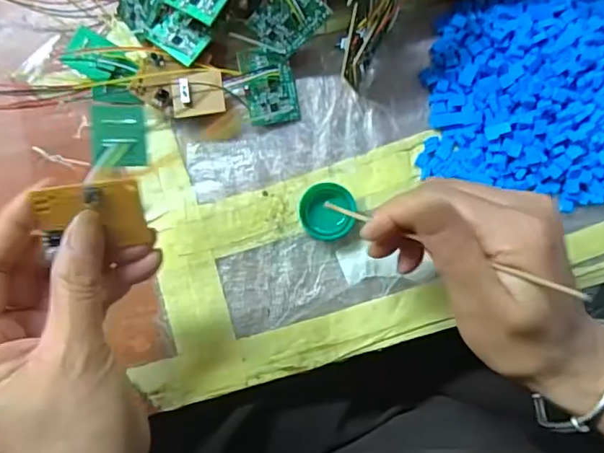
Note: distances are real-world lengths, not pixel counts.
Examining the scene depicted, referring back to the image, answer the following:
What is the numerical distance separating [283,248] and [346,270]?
39 mm

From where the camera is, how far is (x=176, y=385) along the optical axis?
1.031ft

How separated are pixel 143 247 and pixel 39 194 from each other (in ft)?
0.15

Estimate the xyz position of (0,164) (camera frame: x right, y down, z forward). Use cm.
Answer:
(-17.8, -3.6, 32.5)

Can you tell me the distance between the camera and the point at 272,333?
316mm

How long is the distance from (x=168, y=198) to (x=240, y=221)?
4.4cm

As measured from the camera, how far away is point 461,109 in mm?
326

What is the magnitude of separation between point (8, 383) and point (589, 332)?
0.24 m

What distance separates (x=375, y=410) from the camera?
37.0 centimetres

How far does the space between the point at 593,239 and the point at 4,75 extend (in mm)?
369

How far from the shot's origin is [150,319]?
31.8 cm

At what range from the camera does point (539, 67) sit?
0.32 meters

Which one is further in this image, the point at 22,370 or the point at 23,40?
the point at 23,40

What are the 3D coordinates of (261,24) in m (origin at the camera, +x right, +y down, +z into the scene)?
(-0.023, -0.115, 0.312)

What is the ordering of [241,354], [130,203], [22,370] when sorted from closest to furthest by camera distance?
[22,370] → [130,203] → [241,354]

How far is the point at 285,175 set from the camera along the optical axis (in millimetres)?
324

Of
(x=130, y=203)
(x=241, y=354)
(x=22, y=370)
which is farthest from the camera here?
(x=241, y=354)

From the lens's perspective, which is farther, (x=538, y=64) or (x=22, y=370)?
(x=538, y=64)

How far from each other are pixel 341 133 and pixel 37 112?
7.23 inches

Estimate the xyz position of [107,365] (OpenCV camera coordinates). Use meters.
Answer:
(-0.077, 0.055, 0.216)

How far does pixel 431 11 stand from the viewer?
341 millimetres

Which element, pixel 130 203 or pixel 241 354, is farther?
pixel 241 354

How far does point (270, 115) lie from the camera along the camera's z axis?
0.32m
